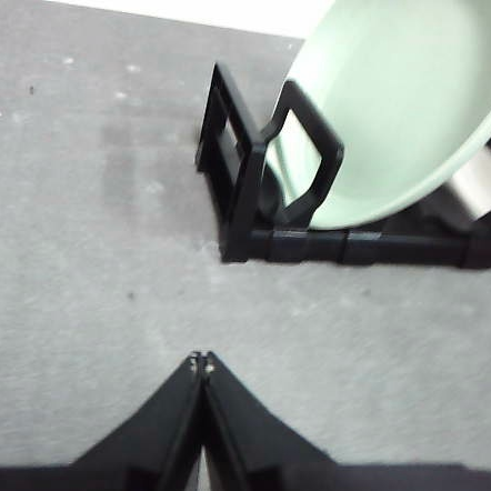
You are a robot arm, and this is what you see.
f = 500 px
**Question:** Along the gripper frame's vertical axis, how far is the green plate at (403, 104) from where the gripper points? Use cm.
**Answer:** The up/down offset of the green plate at (403, 104) from the tool axis, in the gripper frame, is 5.6 centimeters up.

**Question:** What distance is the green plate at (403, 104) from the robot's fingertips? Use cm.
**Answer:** The green plate at (403, 104) sits 25.6 centimeters from the gripper's fingertips.

